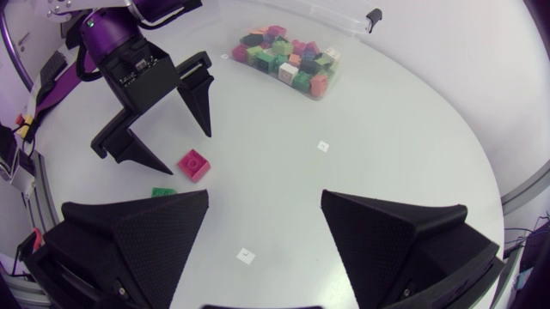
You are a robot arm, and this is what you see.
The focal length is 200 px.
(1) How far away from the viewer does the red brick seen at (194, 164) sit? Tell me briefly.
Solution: The distance between the lens and the red brick seen at (194, 164) is 25.2 centimetres.
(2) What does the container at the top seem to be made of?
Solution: It seems to be made of clear plastic.
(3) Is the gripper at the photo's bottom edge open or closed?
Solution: It is open, with a wide gap between its two dark fingers.
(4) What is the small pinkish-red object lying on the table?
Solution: It looks like a small toy building brick.
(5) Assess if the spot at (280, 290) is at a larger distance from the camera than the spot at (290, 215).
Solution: No
